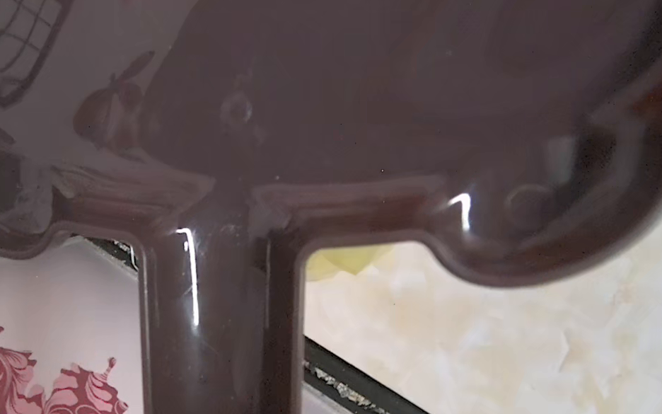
The distance between the lens and the point at (442, 383) is 365 mm.
Comparing the point at (357, 382) and the point at (530, 390), the more distant object is the point at (357, 382).
From the point at (357, 382) to the point at (530, 390) it is 124 mm.
The z-distance from the camera to the point at (368, 332) is 375 mm.
Straight-line distance, the point at (574, 398) to the point at (325, 324): 166 mm.
In camera coordinates, the point at (325, 324) has a depth of 382 mm.
